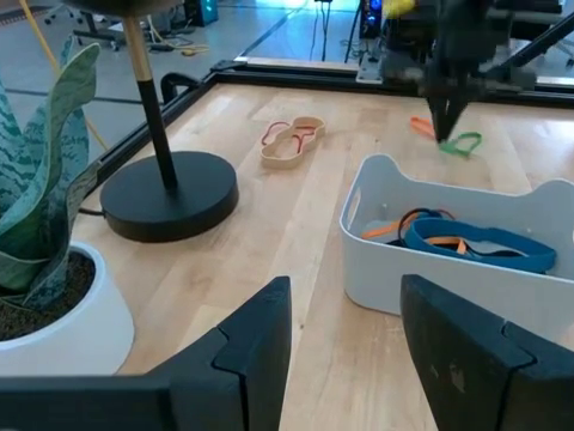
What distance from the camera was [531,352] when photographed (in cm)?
6.0

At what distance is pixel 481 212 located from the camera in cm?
38.4

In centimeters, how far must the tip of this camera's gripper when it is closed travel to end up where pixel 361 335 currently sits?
22.3

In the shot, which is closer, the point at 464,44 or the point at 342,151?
the point at 464,44

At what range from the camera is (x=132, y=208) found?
42.0 centimetres

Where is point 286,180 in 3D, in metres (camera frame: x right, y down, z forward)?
(0.000, -0.045, 0.501)

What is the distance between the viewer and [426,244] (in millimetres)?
337

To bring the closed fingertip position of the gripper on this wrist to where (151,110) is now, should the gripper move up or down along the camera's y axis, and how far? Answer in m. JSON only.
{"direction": "up", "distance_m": 0.124}

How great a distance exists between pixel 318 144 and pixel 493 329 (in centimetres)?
51.9

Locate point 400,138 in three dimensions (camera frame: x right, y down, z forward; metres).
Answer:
(0.172, -0.117, 0.581)

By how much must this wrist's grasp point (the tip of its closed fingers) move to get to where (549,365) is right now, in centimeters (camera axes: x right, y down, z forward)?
(2.3, 0.2, -5.3)

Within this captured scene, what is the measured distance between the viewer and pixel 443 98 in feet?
1.541

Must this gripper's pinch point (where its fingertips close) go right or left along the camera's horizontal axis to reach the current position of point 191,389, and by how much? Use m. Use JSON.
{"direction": "left", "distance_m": 0.026}

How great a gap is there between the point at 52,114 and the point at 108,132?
2.623m

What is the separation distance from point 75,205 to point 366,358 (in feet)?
0.744

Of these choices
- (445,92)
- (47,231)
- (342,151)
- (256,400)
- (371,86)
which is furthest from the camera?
(371,86)

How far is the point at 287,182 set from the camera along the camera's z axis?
496mm

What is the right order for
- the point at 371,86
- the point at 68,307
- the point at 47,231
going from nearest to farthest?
the point at 47,231 < the point at 68,307 < the point at 371,86

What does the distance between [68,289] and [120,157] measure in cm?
29.4

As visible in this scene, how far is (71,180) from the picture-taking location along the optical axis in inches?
8.74

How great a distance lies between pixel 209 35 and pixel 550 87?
3896 millimetres

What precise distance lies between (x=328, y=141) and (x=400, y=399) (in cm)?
39.2

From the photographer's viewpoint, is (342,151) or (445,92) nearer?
(445,92)

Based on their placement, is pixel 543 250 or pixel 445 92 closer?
pixel 543 250

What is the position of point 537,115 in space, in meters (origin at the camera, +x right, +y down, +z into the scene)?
(0.427, -0.170, 0.634)

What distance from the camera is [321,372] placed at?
0.949 ft

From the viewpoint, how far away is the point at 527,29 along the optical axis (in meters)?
0.960
